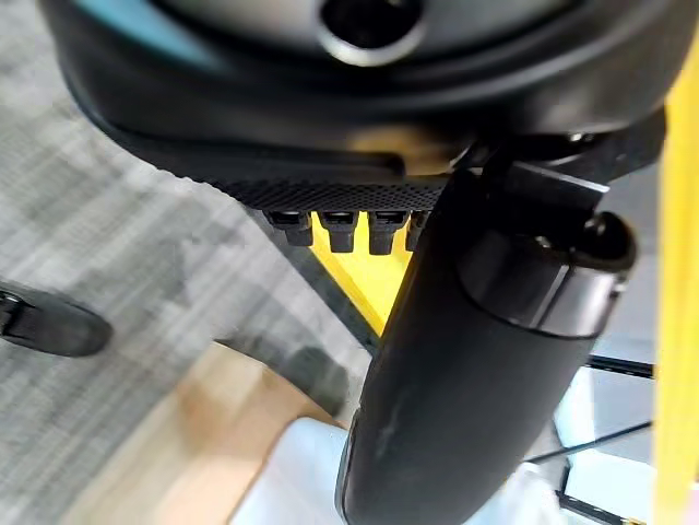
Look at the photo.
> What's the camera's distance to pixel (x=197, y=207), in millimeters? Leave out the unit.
554
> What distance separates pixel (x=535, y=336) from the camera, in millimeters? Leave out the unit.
58
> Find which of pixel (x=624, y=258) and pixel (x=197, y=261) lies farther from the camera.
pixel (x=197, y=261)
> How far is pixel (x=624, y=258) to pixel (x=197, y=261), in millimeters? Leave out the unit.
595
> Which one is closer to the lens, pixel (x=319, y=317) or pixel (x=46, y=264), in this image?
pixel (x=46, y=264)
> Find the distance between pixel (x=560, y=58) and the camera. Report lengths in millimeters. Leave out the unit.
39
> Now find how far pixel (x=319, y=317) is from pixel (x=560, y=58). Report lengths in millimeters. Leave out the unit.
701
